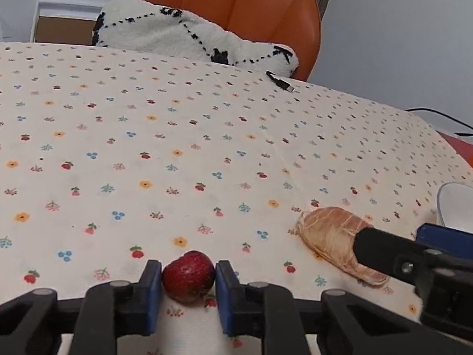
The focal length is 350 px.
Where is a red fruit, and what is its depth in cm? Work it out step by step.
Pixel: (189, 276)
Edge pixels: (167, 292), (211, 263)
Apparent size = sqrt((211 - 167)^2 + (292 - 263)^2) = 53 px
True size: about 2.4 cm
Depth = focal length * true size / apparent size = 350 * 2.4 / 53 = 15.8 cm
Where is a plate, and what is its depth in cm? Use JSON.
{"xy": [465, 208], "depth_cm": 27.0}
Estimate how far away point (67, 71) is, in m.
0.331
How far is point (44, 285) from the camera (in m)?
0.152
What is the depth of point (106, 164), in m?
0.232
